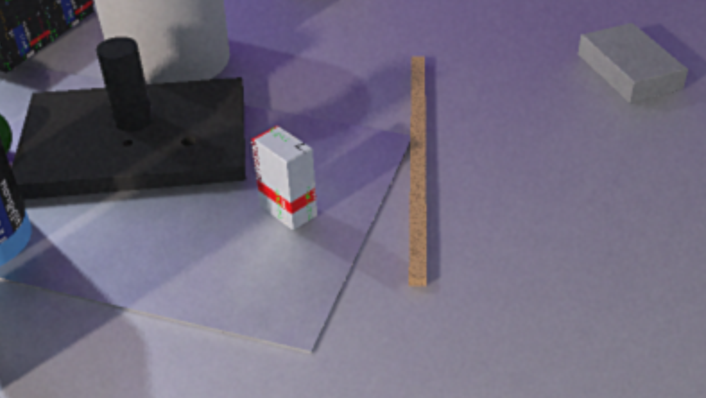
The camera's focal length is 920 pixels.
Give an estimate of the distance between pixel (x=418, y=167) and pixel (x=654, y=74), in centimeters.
19.8cm
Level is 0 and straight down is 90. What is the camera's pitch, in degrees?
41°
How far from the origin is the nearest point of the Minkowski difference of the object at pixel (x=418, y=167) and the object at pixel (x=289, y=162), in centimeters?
5.8cm
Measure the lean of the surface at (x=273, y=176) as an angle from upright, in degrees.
0°
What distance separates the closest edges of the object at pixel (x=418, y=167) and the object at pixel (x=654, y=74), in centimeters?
12.2cm
